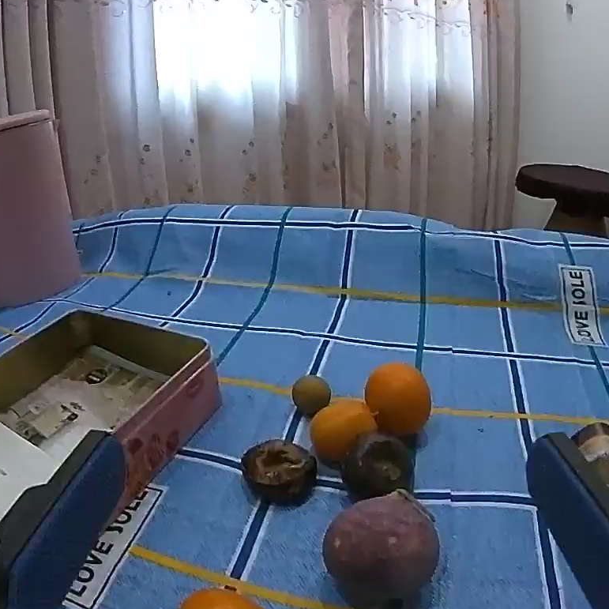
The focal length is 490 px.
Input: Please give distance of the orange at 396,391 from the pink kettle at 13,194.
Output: 456 mm or so.
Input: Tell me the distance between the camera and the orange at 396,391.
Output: It's about 285 mm away.
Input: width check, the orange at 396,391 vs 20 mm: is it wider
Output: Yep
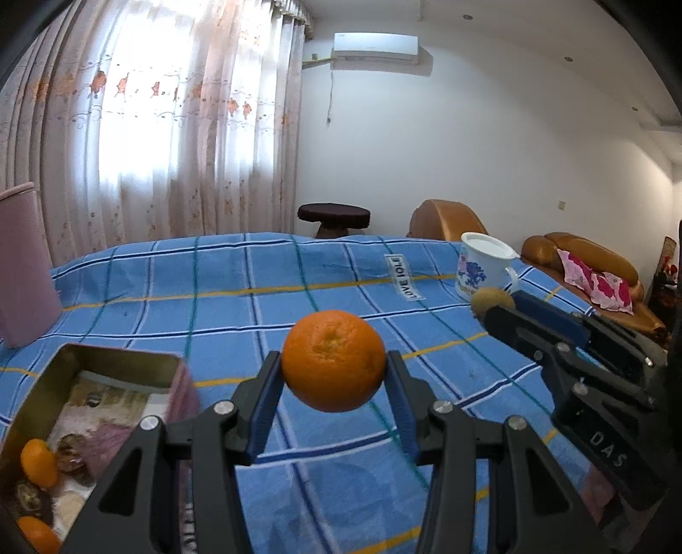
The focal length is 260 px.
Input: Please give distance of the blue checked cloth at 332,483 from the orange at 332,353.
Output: 107 mm or so.
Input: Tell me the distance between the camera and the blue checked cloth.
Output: It's about 135 mm away.
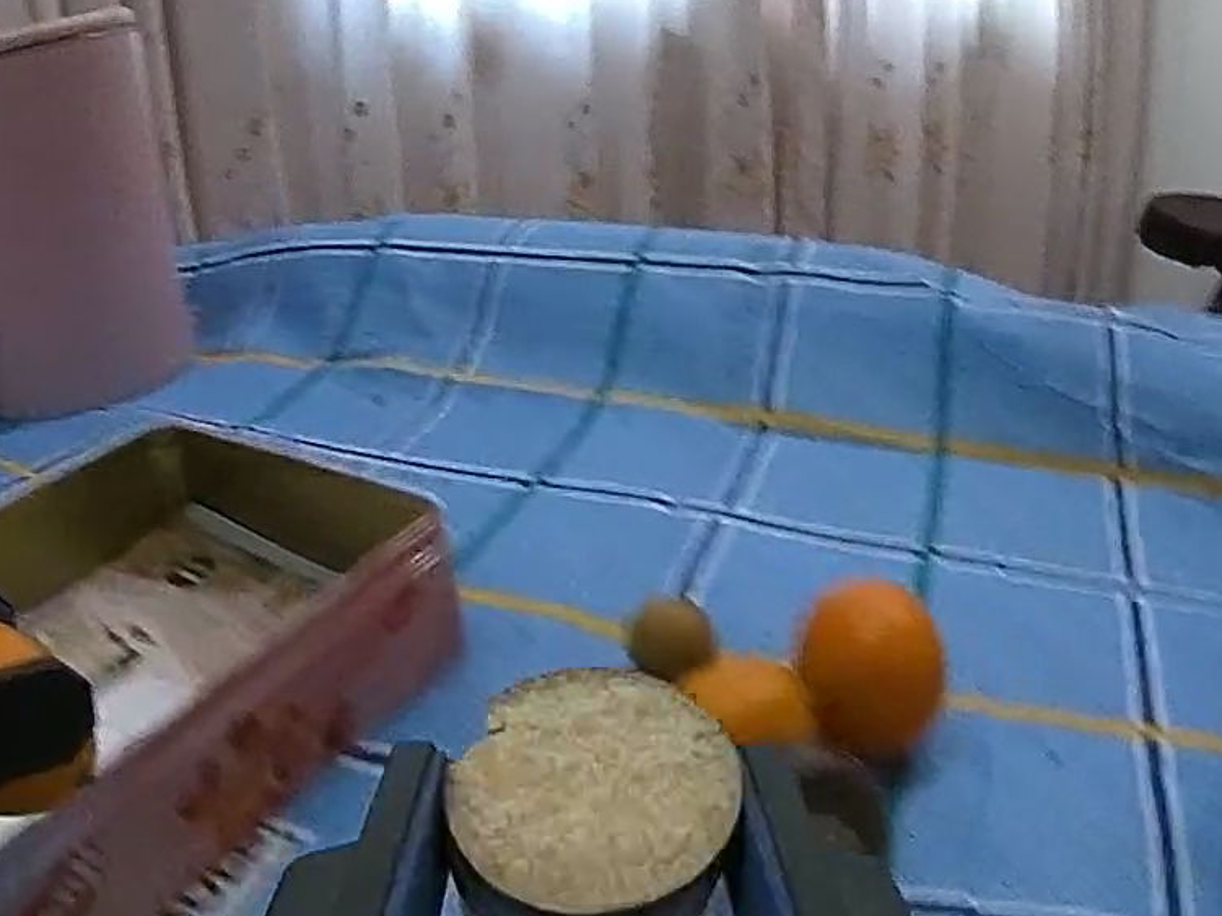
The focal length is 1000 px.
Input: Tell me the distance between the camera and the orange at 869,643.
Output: It's about 243 mm away.
